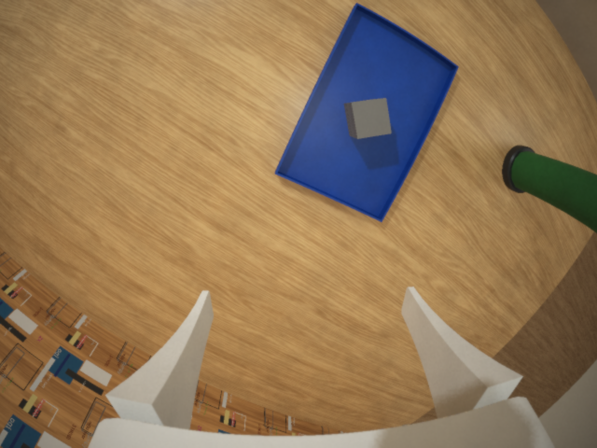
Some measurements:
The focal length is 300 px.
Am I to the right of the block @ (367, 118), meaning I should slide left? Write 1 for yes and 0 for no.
0

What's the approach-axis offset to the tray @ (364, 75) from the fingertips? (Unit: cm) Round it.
34 cm

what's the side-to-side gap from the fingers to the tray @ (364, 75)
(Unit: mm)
105 mm to the right

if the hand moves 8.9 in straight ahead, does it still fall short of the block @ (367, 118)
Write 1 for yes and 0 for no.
1

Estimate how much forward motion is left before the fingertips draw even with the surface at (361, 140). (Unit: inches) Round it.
13 in

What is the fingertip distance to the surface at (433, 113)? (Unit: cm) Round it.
41 cm

